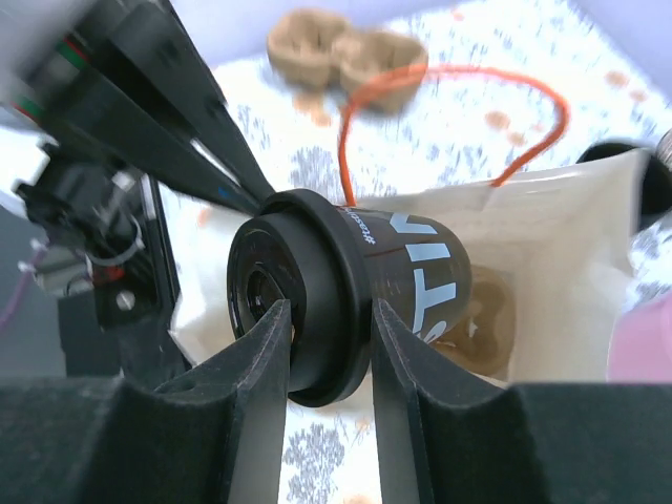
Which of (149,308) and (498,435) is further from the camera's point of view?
(149,308)

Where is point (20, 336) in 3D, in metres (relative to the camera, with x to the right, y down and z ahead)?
(-0.348, 0.088, 0.449)

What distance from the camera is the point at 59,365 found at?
0.434 meters

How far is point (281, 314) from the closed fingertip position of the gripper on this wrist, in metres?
0.027

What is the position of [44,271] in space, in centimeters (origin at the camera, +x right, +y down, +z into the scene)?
(-33.7, 1.7, 47.1)

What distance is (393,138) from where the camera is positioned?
556 millimetres

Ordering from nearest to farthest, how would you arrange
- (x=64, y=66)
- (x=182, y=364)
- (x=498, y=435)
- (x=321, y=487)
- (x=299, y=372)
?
(x=498, y=435) → (x=299, y=372) → (x=64, y=66) → (x=321, y=487) → (x=182, y=364)

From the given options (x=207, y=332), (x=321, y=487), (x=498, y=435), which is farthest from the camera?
(x=321, y=487)

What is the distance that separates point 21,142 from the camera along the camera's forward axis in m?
0.357

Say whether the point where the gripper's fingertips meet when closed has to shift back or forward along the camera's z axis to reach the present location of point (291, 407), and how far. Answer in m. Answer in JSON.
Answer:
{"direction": "back", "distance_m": 0.107}

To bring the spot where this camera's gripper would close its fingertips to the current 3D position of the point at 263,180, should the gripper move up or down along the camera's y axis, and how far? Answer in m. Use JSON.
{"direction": "up", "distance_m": 0.058}

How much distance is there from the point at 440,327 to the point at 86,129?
16.6 centimetres

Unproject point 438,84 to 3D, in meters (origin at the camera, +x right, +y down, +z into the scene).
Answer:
(0.149, -0.251, 0.599)

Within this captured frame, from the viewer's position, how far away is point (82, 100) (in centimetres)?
14.3

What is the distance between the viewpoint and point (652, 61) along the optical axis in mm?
603

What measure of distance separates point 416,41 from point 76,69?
0.485m

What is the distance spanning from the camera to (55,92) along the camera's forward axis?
14.3 centimetres

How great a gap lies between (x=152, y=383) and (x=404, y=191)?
36.1 centimetres

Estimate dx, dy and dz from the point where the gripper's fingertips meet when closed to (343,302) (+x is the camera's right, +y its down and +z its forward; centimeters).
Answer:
(0.4, -0.3, -0.8)

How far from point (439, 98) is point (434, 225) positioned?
447 mm

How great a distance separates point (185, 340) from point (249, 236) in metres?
0.080

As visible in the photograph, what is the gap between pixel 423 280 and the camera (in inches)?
6.84

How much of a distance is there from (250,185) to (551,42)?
2.120 feet

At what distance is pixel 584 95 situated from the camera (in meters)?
0.585

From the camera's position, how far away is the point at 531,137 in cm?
55.3

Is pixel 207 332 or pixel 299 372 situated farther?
pixel 207 332

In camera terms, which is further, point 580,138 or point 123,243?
point 580,138
